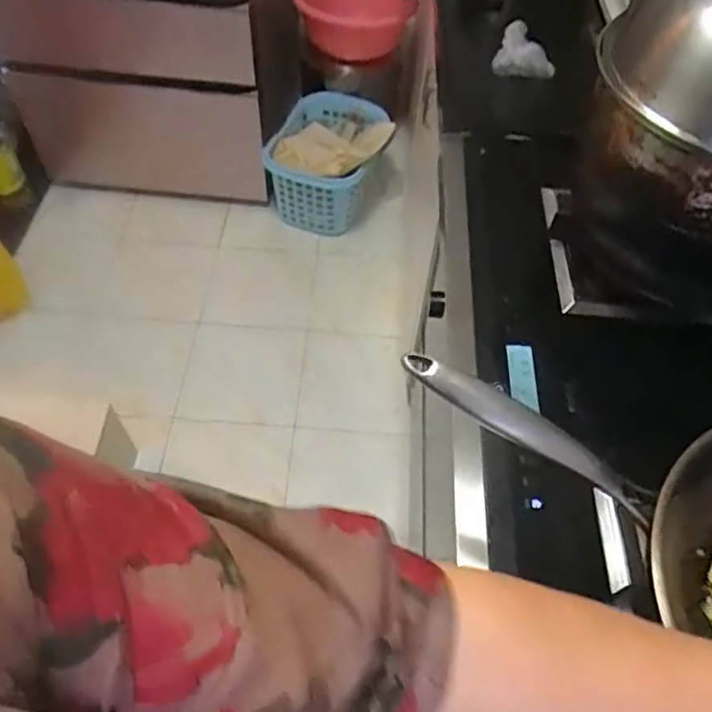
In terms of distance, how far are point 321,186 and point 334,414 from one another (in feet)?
2.015

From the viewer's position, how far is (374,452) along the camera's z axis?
5.006 ft

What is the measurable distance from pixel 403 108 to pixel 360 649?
95.03 inches

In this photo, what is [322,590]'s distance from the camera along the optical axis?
0.242 m

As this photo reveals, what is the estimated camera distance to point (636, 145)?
0.604 m

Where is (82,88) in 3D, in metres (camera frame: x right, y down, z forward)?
(-0.884, -0.863, 2.006)

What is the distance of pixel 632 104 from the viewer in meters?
0.602

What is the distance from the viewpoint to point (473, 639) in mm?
276

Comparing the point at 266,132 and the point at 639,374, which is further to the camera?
the point at 266,132

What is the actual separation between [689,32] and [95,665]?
670 millimetres

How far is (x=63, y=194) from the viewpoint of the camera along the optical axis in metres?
2.074

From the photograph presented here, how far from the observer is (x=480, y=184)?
1296mm

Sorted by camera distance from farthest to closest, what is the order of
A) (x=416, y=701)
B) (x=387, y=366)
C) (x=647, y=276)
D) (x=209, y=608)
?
(x=387, y=366) > (x=647, y=276) > (x=416, y=701) > (x=209, y=608)

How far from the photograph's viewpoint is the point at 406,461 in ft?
4.794

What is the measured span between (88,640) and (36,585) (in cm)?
2.4

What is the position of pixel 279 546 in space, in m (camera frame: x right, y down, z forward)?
(-0.030, 0.075, 0.245)

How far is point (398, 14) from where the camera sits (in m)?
1.776

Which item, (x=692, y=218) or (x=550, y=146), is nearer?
(x=692, y=218)

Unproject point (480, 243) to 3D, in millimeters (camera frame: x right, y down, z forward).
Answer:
(290, -260, 1443)

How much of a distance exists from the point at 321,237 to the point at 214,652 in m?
1.705

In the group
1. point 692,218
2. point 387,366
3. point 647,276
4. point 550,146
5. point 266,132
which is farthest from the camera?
point 266,132

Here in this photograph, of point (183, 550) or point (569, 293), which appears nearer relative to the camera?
point (183, 550)

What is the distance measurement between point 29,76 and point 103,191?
510 mm
